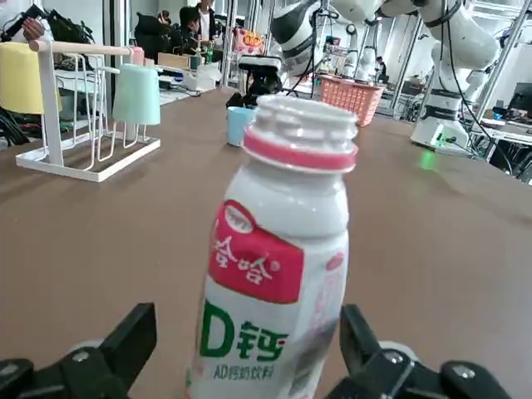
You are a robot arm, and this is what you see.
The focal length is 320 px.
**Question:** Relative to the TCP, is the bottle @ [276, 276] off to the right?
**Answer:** yes

